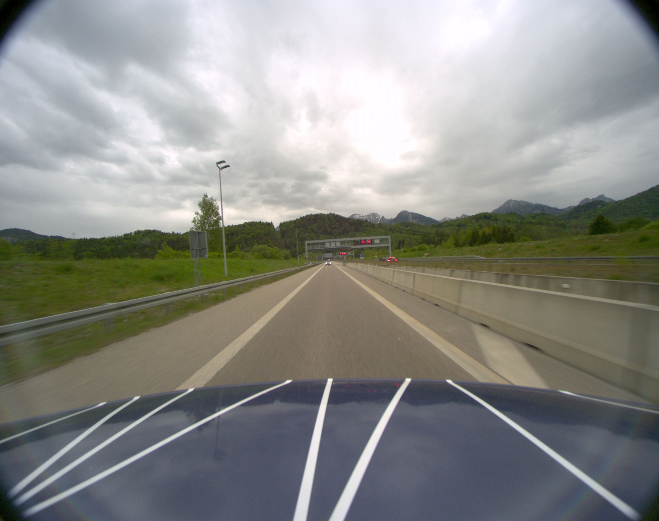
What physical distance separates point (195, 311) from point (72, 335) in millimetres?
3785

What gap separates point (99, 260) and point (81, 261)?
950 mm

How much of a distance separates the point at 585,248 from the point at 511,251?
32.4 feet

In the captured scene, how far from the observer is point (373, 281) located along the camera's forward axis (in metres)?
16.8

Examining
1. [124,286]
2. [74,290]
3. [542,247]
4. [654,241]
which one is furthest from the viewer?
[542,247]

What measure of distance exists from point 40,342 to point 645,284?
12.1 meters

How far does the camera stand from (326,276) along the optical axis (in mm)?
23746

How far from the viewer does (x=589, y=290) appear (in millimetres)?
5608

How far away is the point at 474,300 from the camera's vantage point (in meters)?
5.34

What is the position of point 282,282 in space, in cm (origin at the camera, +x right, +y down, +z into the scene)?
(-394, 156, 1904)

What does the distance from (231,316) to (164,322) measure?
5.91ft

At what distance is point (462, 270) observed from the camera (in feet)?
39.4

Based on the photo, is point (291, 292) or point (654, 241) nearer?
point (291, 292)

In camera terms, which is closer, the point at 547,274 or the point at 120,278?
the point at 547,274

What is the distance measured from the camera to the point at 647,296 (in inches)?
181

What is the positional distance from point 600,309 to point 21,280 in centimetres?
1865

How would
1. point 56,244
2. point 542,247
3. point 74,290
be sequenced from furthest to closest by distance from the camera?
1. point 542,247
2. point 56,244
3. point 74,290

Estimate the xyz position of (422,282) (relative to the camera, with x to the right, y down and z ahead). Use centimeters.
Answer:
(342, 72, 860)

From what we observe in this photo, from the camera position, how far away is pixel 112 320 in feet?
17.0

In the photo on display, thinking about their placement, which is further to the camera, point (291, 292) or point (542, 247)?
point (542, 247)

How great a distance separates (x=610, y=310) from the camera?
518 centimetres

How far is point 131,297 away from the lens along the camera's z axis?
425 inches

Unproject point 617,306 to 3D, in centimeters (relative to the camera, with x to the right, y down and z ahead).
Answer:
(628, 95, 507)
